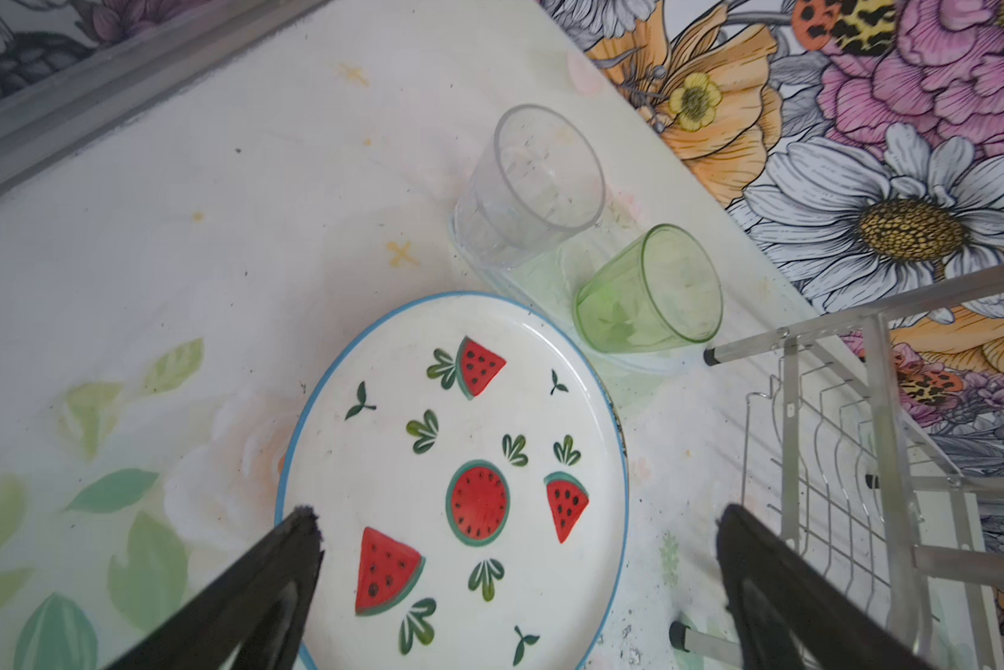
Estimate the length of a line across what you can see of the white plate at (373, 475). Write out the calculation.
Physical size ≈ 21.3 cm
Edges: (280, 483), (626, 483)
Apparent size = 626 − 280 = 346 px
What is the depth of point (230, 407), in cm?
20.9
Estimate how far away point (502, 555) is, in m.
0.249
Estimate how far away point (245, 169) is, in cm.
24.6
